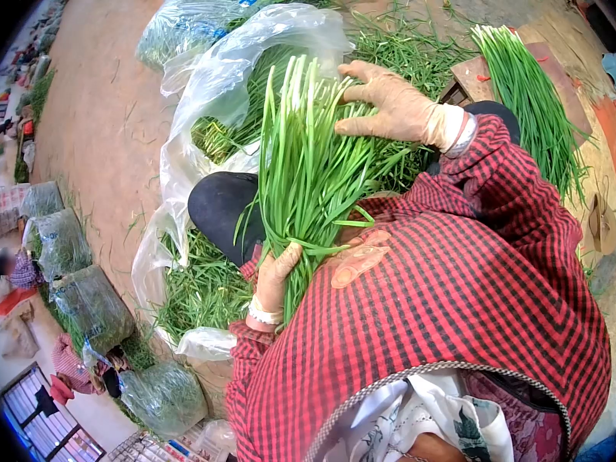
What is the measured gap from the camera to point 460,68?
0.335 metres

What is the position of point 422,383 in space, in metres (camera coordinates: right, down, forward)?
(0.072, 0.098, 0.115)

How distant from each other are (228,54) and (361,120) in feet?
1.431

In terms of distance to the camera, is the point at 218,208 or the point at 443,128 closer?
the point at 443,128

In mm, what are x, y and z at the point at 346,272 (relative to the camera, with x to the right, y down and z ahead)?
(40, 44, 247)

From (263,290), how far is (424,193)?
322 millimetres

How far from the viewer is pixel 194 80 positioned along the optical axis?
0.439 metres

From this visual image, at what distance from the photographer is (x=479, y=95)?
1.110ft

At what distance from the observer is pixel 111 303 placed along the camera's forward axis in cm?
110.1

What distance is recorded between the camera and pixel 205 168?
66.9cm

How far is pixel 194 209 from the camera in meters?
0.409

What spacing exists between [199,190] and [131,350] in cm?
180.6

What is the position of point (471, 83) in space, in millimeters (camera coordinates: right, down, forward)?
(338, -315, 336)

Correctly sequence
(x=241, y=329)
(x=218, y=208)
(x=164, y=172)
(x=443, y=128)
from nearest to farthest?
1. (x=443, y=128)
2. (x=241, y=329)
3. (x=218, y=208)
4. (x=164, y=172)

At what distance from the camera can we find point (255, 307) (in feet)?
1.065

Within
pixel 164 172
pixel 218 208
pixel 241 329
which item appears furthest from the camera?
pixel 164 172

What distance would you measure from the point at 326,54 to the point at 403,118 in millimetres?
426

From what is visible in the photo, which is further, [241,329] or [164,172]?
[164,172]

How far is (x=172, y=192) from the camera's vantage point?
1.605 feet

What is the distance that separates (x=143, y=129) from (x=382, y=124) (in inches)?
47.37

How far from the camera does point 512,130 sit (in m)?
0.241

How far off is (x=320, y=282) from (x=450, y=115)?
24.1cm

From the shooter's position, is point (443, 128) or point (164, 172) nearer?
point (443, 128)
